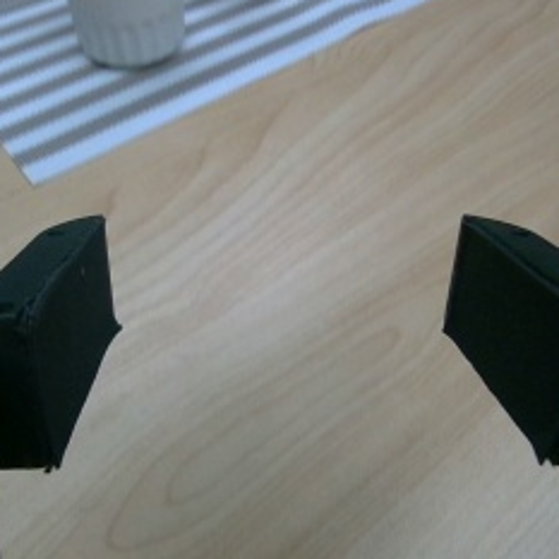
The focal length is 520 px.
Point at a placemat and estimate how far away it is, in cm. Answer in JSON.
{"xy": [63, 109], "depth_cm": 27.6}
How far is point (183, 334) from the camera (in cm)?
20.0
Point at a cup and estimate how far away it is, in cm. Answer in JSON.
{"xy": [128, 13], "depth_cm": 26.8}
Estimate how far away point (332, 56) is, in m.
0.310
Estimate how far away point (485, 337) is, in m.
0.096
